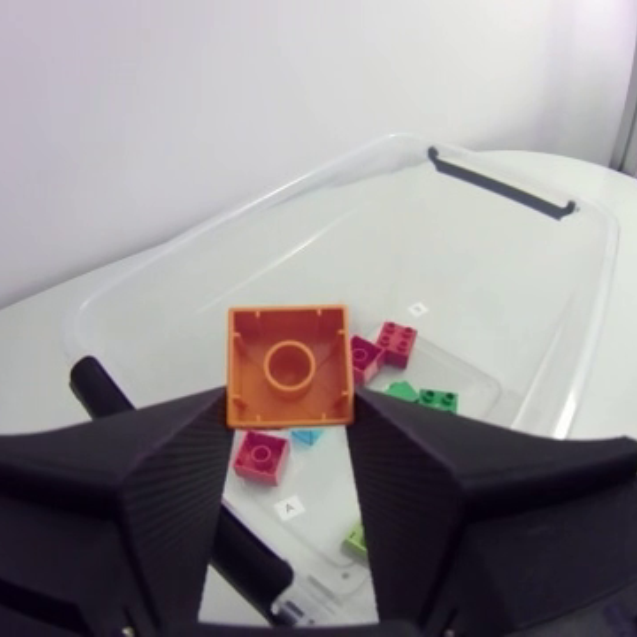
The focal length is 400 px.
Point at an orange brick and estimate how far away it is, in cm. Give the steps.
Location: (291, 368)
Edges: (227, 368), (351, 365)
Span in the image = √((351 - 227)² + (368 - 365)²) = 124 px
Physical span ≈ 3.1 cm
Distance from the camera = focal length × physical span / span in the image = 400 × 3.1 / 124 = 10.0 cm
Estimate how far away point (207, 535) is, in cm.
7.6
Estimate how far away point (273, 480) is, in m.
0.26
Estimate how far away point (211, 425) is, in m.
0.08
